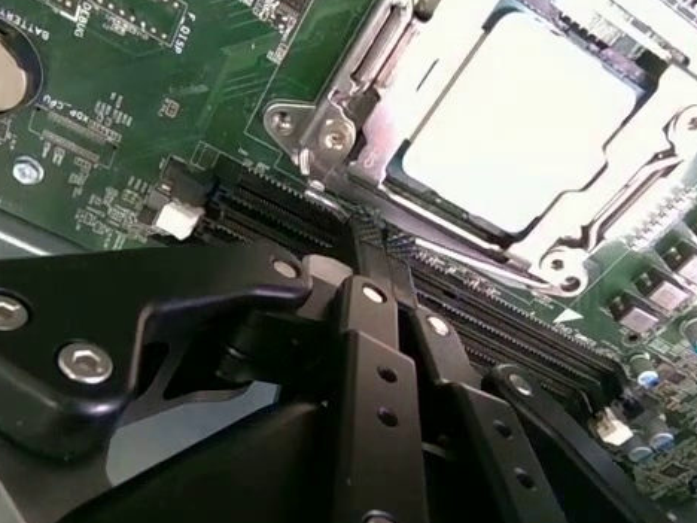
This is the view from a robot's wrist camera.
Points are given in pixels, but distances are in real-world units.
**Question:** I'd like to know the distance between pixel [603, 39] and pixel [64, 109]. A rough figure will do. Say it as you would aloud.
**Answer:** thirteen centimetres

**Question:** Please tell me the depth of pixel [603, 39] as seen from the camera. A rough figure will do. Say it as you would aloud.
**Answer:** thirteen centimetres

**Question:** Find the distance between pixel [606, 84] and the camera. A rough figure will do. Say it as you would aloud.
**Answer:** thirteen centimetres

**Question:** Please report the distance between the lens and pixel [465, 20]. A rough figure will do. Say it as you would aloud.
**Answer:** thirteen centimetres

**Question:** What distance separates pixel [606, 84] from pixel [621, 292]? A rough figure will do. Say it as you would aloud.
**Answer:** seven centimetres

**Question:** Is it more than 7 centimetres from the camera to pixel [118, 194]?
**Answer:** yes

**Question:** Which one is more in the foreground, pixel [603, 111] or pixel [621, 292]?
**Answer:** pixel [603, 111]

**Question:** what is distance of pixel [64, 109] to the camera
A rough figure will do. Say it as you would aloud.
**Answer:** fourteen centimetres

